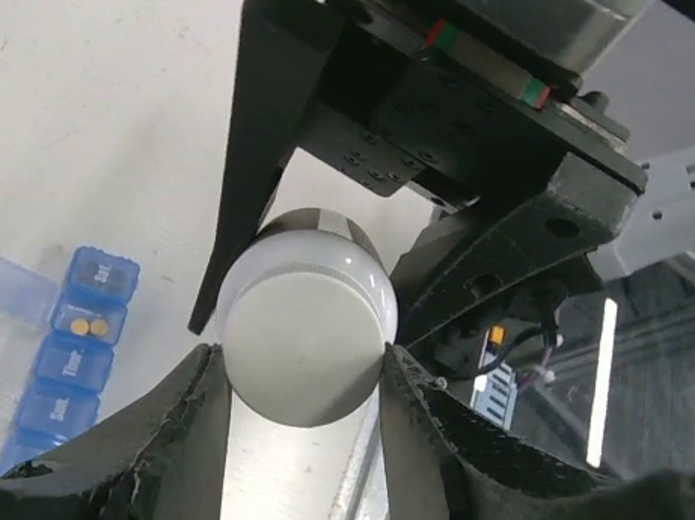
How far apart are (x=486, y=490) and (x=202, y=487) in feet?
0.193

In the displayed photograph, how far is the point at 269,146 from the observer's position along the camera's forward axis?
15.5 cm

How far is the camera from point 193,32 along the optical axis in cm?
47.9

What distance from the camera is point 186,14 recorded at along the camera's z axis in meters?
0.483

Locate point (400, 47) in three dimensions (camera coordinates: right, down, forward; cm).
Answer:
(1.2, -4.9, 13.9)

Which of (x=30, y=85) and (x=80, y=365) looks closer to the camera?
(x=80, y=365)

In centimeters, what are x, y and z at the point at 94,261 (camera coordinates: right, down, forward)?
(-15.2, 0.1, 34.4)

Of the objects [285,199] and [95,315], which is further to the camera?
[285,199]

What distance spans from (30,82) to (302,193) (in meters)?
0.208

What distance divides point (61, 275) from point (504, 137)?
0.985 feet

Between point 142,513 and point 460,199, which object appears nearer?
point 142,513

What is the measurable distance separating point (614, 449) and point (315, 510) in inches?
12.08

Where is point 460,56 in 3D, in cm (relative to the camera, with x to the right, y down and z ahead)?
(2.5, -4.5, 13.6)

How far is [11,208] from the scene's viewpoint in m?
0.353

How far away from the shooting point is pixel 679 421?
600 millimetres

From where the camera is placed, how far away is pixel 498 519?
5.3cm

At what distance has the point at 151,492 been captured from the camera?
6.8 cm

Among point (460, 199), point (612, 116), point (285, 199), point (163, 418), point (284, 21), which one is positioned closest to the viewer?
point (163, 418)

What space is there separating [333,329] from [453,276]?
0.048m

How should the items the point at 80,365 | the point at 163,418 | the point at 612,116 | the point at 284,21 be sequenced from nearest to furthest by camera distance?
the point at 163,418, the point at 284,21, the point at 80,365, the point at 612,116

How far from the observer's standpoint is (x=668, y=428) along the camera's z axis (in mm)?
587

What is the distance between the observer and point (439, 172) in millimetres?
176

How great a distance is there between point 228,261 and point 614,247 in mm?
269
